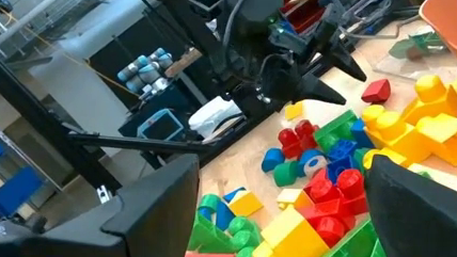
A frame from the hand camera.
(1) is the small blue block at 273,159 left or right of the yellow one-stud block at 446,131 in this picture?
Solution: left
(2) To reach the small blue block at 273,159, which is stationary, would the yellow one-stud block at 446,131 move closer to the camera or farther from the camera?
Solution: farther
